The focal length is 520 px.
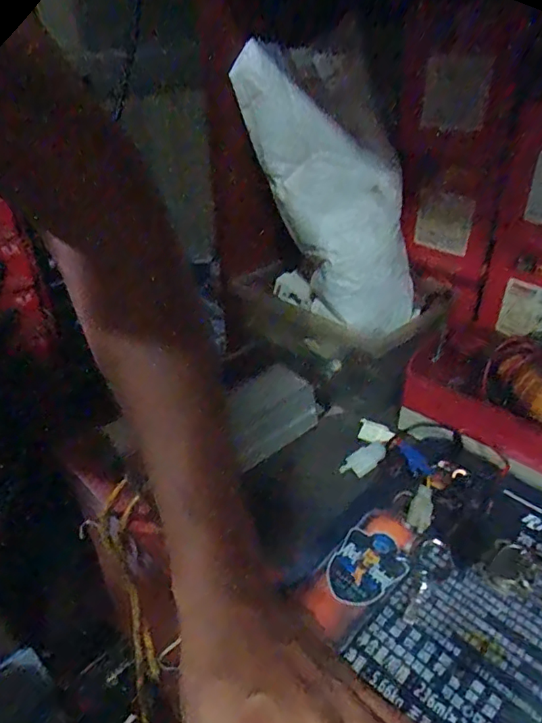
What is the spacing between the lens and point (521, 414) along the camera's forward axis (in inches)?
14.43

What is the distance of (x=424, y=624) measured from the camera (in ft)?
0.996

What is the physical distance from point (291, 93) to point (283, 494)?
321mm

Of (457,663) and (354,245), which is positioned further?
(354,245)

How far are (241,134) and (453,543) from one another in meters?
0.358

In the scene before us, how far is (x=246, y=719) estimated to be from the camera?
23.6 centimetres

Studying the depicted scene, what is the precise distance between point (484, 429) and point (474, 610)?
135 mm

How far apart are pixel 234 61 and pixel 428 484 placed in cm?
36.1

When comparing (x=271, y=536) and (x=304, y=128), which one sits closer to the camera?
(x=271, y=536)

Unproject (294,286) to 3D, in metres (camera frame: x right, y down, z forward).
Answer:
(0.022, -0.072, 0.495)

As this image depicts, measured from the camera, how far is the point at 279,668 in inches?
10.10

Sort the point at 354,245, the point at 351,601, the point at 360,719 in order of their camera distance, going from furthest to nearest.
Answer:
the point at 354,245 > the point at 351,601 > the point at 360,719

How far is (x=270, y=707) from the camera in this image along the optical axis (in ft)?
0.782

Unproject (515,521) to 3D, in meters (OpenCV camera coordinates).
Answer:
(0.160, 0.104, 0.341)

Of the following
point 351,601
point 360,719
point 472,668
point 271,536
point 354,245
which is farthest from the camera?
point 354,245

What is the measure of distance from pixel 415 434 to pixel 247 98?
308mm

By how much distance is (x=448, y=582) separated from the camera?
31.8cm

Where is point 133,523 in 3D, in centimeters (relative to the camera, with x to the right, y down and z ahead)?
(-10.1, 11.9, 38.3)

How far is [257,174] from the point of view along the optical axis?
456 mm

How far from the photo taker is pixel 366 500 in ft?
1.228

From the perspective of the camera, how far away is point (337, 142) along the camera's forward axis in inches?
17.75

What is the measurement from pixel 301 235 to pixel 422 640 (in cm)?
31.3

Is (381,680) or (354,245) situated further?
(354,245)
